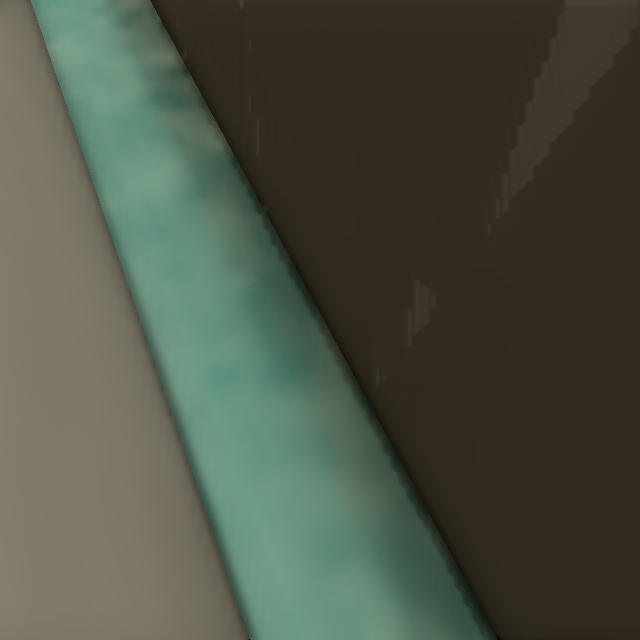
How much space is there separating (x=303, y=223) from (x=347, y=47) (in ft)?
0.335

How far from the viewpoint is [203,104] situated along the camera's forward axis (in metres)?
0.318

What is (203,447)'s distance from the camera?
0.682ft

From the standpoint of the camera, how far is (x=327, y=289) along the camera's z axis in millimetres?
210

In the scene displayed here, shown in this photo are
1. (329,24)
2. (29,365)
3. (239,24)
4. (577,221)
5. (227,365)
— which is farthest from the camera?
(227,365)

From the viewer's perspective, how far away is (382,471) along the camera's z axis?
208mm

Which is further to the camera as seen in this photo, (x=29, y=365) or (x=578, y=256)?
(x=29, y=365)

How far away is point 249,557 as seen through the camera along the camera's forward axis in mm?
188

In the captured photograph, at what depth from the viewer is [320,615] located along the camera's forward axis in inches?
7.10

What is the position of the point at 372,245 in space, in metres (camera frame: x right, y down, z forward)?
(0.018, -0.026, 0.139)

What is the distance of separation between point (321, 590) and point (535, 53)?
0.211 metres

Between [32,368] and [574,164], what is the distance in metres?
0.113

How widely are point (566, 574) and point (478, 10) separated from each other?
5.31 inches

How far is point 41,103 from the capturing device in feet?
0.715

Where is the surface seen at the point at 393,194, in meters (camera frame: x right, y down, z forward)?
(0.021, -0.036, 0.113)

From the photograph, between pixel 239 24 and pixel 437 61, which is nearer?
pixel 437 61

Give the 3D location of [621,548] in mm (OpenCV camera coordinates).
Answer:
(65, 49, 85)

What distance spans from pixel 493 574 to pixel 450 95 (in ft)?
0.554

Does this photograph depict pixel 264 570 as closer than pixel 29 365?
No

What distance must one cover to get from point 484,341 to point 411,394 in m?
0.064

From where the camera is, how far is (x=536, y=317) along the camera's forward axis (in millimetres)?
81

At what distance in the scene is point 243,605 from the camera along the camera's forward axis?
18.0 cm

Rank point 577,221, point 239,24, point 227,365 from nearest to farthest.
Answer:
1. point 577,221
2. point 239,24
3. point 227,365
